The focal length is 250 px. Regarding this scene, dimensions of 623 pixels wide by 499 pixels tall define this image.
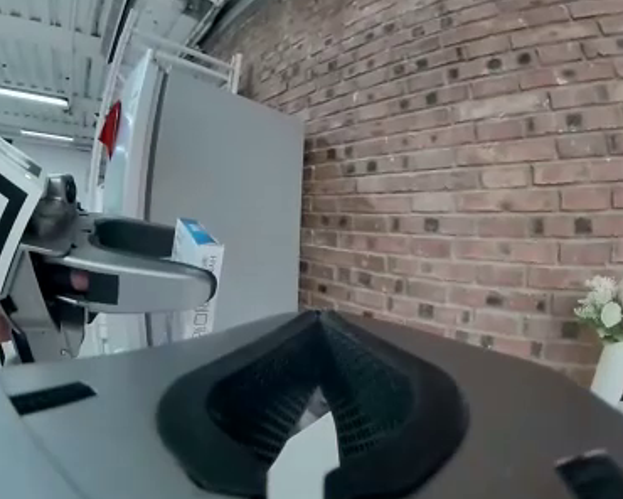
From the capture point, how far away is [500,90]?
17.91 inches

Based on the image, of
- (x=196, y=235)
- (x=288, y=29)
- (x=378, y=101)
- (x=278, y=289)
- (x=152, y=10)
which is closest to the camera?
(x=196, y=235)

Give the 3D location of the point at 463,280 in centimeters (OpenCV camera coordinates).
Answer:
(38.0, 9.1, 59.5)

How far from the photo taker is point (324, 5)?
0.79m

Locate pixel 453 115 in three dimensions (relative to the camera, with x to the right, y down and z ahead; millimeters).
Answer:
(377, -337, 549)

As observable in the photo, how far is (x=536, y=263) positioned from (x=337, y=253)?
57.2 centimetres

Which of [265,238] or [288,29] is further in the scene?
[288,29]

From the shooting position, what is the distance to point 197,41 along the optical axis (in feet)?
5.02

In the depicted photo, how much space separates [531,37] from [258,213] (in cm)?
89.5

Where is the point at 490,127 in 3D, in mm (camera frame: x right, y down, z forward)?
(444, -281, 494)

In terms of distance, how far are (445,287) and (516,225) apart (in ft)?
0.77

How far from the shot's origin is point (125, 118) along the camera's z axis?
0.49 m

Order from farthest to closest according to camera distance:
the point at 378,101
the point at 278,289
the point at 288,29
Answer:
1. the point at 288,29
2. the point at 278,289
3. the point at 378,101

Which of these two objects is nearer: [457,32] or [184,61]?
[457,32]

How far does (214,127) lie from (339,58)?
565 mm

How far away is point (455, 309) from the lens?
61.7cm

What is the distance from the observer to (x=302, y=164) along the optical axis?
33.38 inches

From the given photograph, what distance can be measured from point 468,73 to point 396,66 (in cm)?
23.2

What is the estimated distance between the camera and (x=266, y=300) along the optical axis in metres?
0.81

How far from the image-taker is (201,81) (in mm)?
527

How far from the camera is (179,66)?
987mm

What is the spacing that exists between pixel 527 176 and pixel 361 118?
520 mm

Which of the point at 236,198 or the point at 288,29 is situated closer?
the point at 236,198
